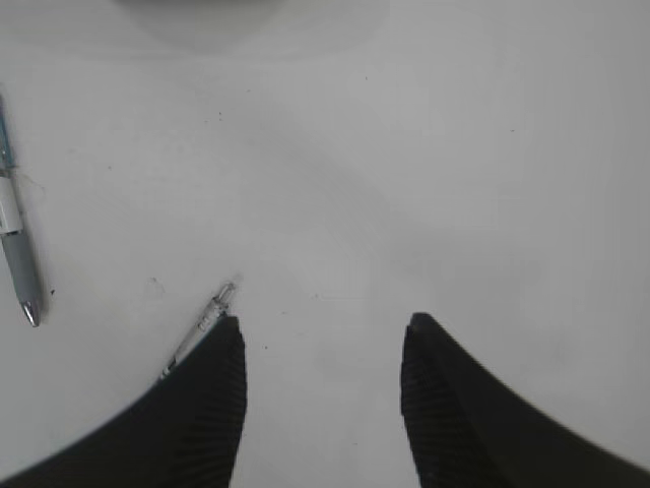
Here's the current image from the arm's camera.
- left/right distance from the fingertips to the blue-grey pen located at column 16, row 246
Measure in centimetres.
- Left by 16.7 cm.
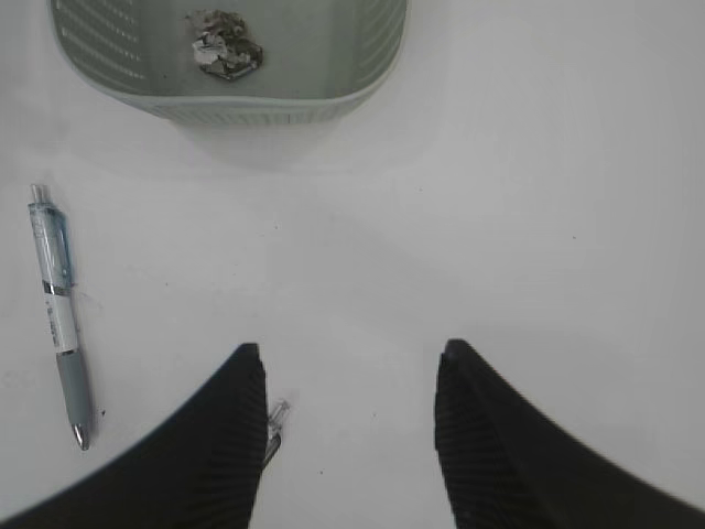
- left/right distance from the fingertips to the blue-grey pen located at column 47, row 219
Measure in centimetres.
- Left by 16.4 cm.
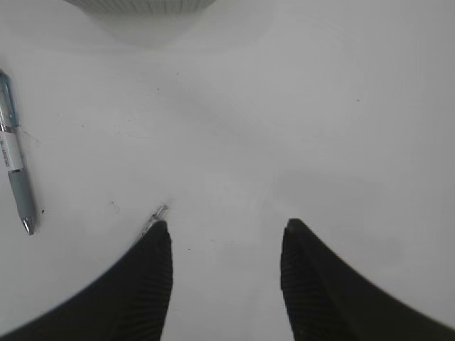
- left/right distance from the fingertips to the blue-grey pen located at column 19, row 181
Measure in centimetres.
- Left by 16.5 cm.
